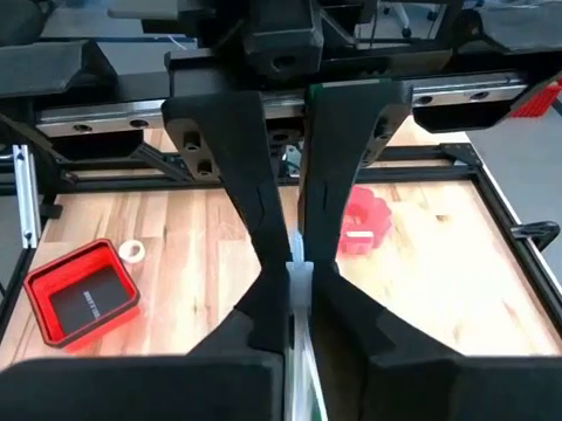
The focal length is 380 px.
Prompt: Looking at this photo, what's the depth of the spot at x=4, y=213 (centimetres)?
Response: Around 146.7 centimetres.

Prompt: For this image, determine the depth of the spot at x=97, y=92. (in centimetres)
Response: The spot at x=97, y=92 sits about 12.6 centimetres away.

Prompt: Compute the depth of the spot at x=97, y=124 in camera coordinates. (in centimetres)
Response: 12.9 centimetres, roughly.

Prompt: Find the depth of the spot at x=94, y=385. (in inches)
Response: Its depth is about 1.4 inches.

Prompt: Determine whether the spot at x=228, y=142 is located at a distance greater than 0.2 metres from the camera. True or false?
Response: False

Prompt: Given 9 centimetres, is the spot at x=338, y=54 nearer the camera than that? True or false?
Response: False

